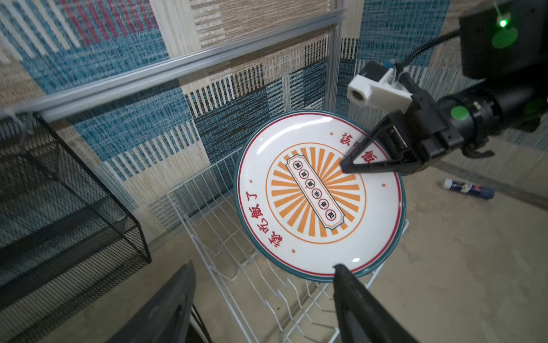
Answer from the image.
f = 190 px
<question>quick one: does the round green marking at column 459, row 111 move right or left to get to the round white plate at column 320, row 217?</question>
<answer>Left</answer>
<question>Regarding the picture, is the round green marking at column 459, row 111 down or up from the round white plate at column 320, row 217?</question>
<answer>Up</answer>
